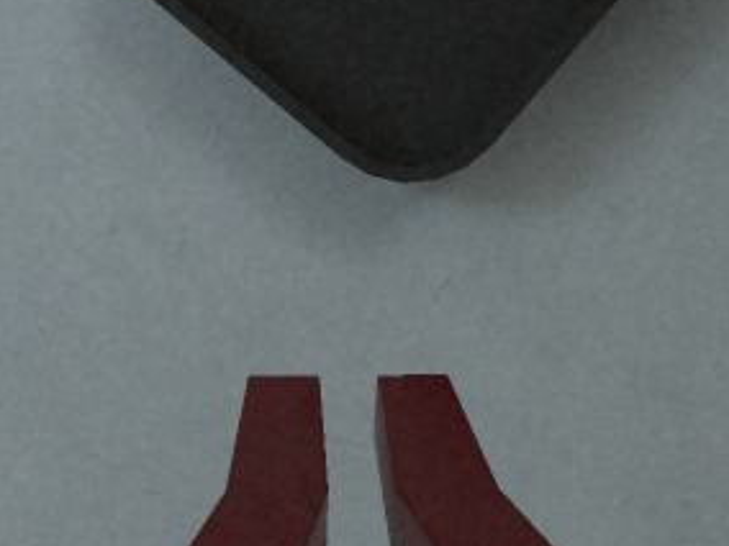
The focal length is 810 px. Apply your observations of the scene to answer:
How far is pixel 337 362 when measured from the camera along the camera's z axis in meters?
0.261

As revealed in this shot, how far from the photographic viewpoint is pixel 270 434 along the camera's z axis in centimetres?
10.3

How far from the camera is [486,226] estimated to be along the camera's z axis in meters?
0.248

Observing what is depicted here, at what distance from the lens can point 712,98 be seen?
0.769 ft

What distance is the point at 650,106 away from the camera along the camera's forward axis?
23.7cm

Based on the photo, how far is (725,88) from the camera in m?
0.234

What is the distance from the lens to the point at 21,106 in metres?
0.261

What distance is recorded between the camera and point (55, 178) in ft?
0.865
